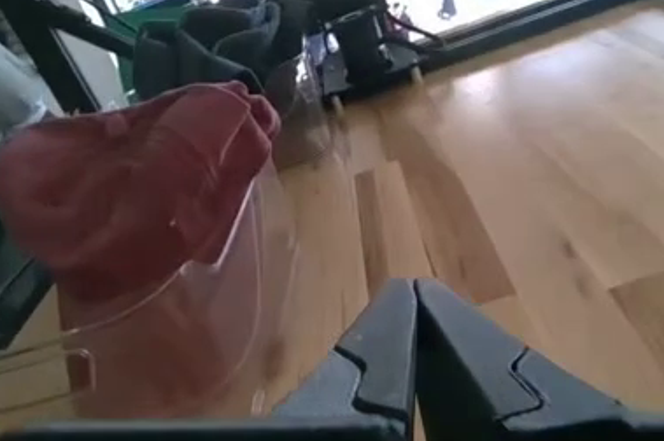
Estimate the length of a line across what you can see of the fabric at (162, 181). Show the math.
Physical size ≈ 16.9 cm
Edges: (8, 233), (271, 146)
Size in pixels = sqrt((271 - 8)^2 + (233 - 146)^2) = 277 px
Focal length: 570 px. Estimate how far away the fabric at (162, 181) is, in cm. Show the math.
Distance from the camera = focal length * physical size / size in pixels = 570 * 16.9 / 277 = 34.8 cm
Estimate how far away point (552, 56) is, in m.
0.633
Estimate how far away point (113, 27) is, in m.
0.711
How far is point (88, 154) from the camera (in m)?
0.372
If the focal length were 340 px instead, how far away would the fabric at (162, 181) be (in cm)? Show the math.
Distance from the camera = focal length * physical size / size in pixels = 340 * 16.9 / 277 = 20.7 cm
